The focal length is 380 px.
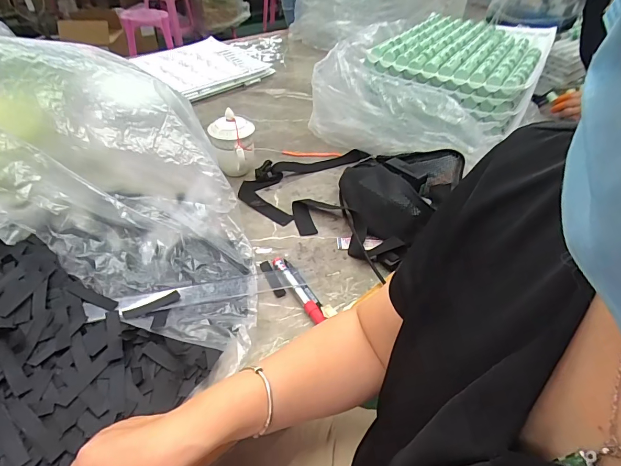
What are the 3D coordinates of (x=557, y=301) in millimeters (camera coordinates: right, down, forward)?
(129, 36, 199)

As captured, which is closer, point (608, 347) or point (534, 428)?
point (608, 347)

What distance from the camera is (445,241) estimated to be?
0.913 ft

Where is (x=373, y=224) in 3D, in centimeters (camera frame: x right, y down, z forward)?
(10.6, -1.4, 64.6)

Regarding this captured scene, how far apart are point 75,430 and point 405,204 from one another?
52.7cm

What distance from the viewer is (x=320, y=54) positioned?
152.1 cm

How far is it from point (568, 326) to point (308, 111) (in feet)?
3.151

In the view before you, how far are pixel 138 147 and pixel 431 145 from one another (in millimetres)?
499

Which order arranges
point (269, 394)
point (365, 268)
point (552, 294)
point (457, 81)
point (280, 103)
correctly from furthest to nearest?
point (280, 103) → point (457, 81) → point (365, 268) → point (269, 394) → point (552, 294)

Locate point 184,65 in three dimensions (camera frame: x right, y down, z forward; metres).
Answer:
(-0.364, -0.482, 1.095)

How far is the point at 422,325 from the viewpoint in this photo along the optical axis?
0.982 feet

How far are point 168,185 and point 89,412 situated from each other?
435 mm

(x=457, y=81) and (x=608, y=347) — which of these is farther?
(x=457, y=81)

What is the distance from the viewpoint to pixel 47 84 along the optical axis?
0.552 meters

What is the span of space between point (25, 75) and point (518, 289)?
2.209ft

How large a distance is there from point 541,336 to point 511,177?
0.101 m

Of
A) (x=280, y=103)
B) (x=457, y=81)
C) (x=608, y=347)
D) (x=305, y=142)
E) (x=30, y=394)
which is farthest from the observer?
(x=280, y=103)

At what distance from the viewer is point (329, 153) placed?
2.843 ft

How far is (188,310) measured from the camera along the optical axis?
0.489 metres

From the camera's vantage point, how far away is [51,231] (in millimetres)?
540

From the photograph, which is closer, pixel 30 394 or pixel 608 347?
pixel 608 347

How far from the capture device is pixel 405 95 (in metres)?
0.698

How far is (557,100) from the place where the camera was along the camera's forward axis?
1.025 meters
